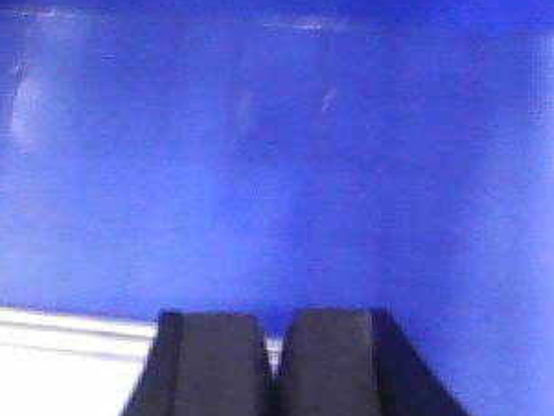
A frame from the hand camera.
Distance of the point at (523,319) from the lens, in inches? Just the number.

12.3

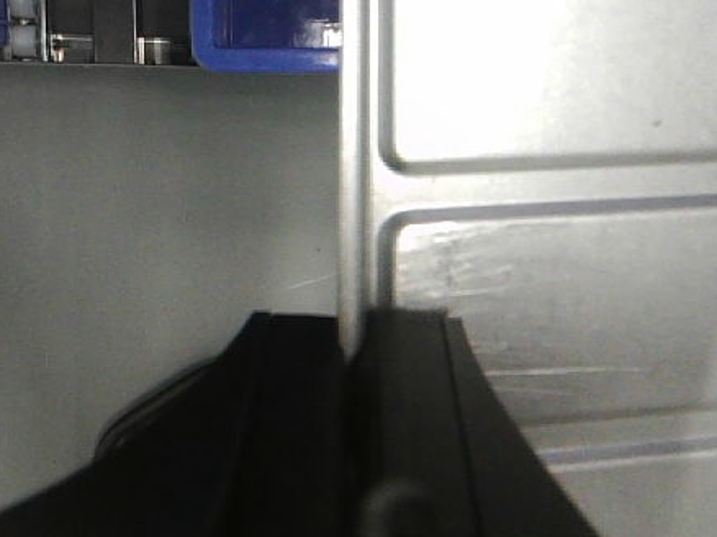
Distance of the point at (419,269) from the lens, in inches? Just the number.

4.9

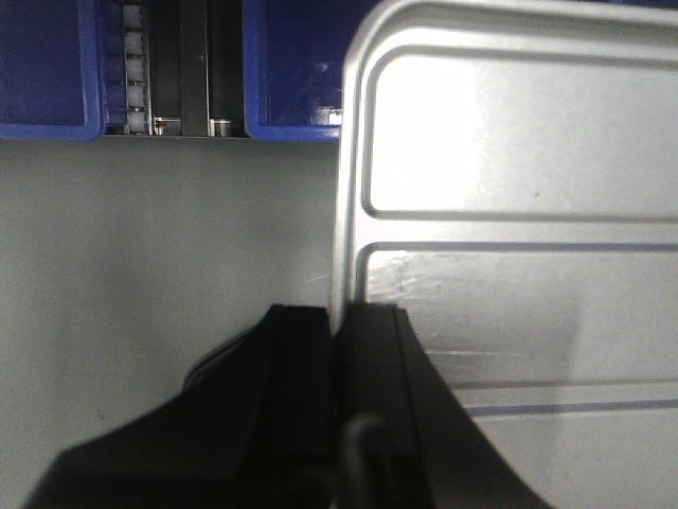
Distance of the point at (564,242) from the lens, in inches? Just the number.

5.0

